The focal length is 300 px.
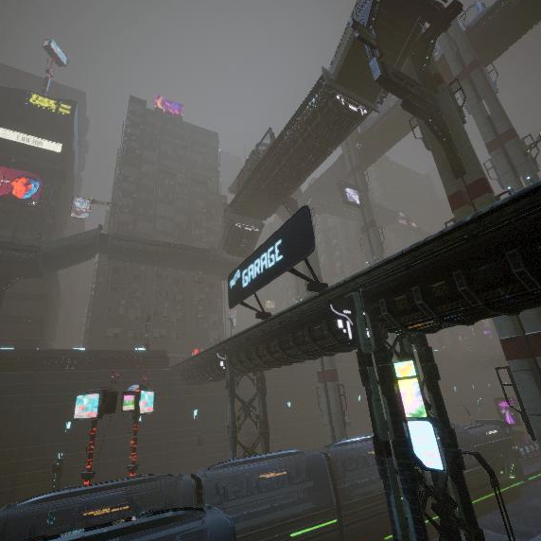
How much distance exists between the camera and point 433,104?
790 inches

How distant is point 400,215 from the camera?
64.6 m

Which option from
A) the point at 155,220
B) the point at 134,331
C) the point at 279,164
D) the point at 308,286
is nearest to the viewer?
the point at 308,286

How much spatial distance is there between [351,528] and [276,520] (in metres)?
4.37

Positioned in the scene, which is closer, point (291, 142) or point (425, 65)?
point (425, 65)

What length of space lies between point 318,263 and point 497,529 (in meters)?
23.5

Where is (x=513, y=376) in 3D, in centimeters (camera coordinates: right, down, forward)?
(1235, 544, 1584)

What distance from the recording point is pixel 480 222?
26.8 feet

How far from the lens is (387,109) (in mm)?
41465

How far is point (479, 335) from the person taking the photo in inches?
2950

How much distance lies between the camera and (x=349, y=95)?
23254 millimetres

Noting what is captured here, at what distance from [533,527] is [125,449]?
32.0 meters

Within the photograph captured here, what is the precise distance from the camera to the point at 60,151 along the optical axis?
1803 inches

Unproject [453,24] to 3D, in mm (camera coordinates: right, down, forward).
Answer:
(19148, -25859, 33074)

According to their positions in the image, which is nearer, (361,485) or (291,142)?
(361,485)

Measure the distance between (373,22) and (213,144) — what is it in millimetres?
49806

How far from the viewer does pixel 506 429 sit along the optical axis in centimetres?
2925

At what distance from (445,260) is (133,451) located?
20.1 m

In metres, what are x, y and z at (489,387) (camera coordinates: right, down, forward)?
(43.48, 23.30, 61.60)

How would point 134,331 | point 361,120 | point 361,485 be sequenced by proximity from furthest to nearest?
point 134,331, point 361,120, point 361,485

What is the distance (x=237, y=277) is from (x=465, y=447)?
26.0 m

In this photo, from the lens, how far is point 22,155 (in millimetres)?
43920
